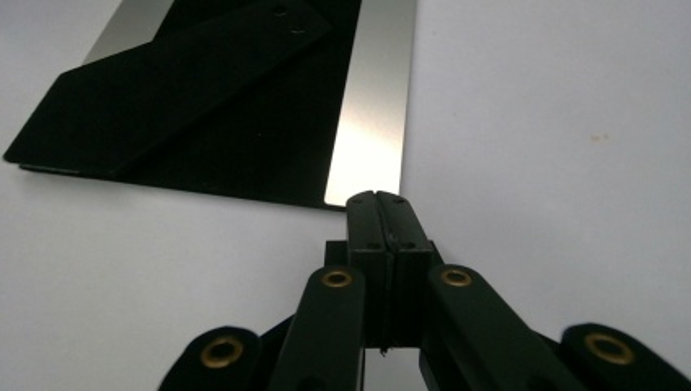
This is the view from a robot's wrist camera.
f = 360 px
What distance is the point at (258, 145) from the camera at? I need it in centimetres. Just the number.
15.2

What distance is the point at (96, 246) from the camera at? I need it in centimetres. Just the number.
13.5

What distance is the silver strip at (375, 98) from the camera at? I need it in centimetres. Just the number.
16.4

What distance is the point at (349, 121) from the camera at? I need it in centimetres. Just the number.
15.8

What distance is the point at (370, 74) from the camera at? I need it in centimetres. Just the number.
17.1

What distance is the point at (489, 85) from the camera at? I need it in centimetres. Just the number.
17.0

